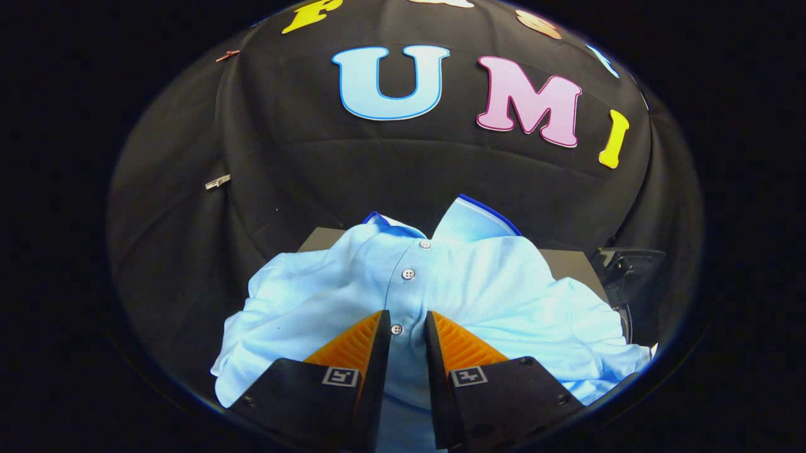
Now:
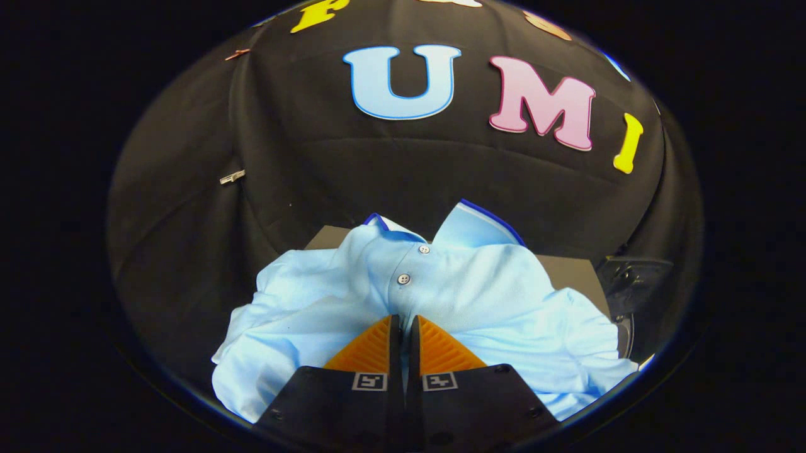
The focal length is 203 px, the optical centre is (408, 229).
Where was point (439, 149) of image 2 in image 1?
[427, 149]
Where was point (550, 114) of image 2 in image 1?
[536, 112]
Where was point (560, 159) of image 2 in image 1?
[546, 156]
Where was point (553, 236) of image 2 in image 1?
[541, 232]
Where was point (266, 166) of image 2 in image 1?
[251, 170]
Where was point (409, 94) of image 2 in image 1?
[397, 94]
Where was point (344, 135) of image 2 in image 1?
[331, 137]
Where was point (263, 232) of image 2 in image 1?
[250, 238]
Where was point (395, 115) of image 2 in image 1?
[383, 116]
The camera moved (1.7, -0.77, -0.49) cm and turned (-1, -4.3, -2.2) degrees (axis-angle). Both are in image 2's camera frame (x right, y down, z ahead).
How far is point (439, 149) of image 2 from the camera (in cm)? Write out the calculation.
Same point in image 1: (427, 149)
Lens distortion: too large to triangulate
Depth by eye ≈ 56.1 cm
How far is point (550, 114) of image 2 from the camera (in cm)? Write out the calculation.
Same point in image 1: (536, 112)
Lens distortion: too large to triangulate
Depth by eye ≈ 40.1 cm
